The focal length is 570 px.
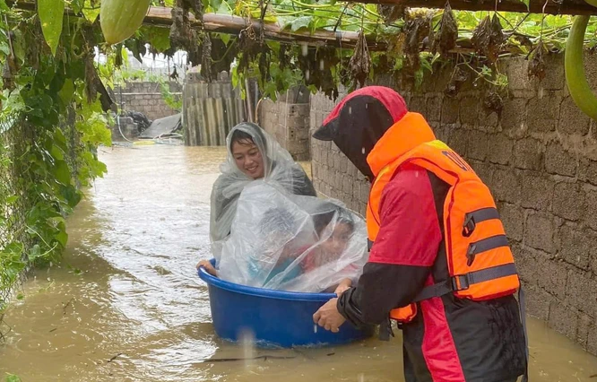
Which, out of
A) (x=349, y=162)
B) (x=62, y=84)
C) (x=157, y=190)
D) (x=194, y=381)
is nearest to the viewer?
(x=194, y=381)

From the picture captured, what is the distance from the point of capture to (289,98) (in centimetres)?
1177

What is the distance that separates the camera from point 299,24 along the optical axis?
3.58m

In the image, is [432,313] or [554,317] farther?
[554,317]

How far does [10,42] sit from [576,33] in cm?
310

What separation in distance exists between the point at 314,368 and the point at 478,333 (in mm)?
1211

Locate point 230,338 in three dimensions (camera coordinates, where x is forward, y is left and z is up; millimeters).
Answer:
(3473, 413, -900)

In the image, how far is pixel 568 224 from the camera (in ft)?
10.9

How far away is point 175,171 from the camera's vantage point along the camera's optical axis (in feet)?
37.3

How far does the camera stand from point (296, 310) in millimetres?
3190

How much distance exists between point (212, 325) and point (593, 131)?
2568mm

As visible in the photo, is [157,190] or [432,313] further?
[157,190]

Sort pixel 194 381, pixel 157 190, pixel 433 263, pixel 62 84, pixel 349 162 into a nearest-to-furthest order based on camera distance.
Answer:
pixel 433 263 → pixel 194 381 → pixel 62 84 → pixel 349 162 → pixel 157 190

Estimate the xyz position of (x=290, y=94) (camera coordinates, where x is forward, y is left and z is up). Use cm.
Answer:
(1174, 16, 196)

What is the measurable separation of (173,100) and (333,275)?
19.0 meters

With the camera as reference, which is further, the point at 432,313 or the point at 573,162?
the point at 573,162

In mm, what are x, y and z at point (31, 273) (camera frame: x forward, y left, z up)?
(4787, 2253, -693)

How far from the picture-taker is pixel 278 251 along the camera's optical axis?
131 inches

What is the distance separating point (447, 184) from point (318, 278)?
1.24 m

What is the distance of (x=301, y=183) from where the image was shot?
12.9ft

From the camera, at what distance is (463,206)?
2165mm

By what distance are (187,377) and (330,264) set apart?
1.00m

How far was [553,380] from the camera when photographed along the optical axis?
296 centimetres
